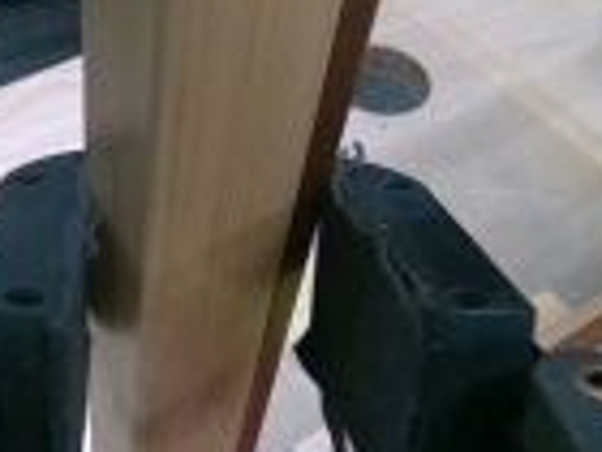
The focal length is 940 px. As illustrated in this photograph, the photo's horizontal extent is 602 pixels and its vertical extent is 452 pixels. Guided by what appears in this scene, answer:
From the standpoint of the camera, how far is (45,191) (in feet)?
0.306

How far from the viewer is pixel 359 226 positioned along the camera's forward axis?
9.2cm

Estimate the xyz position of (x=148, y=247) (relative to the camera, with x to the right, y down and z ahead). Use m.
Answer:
(-0.014, 0.002, 0.087)

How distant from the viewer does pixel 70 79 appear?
0.426 meters

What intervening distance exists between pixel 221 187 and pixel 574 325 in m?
0.202

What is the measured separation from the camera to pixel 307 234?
99 mm

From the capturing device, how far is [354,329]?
9.3 cm

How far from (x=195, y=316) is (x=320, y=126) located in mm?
25

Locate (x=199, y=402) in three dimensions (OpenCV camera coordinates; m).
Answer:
(-0.013, 0.022, 0.118)

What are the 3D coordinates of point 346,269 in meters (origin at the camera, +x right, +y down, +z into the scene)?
(0.004, 0.004, 0.095)

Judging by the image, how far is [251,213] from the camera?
91 mm

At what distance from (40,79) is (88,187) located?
35.1 cm

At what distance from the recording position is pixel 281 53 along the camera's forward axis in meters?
0.079

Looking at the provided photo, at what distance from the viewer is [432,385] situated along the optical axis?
0.080 m

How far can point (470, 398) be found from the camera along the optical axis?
8.1 cm
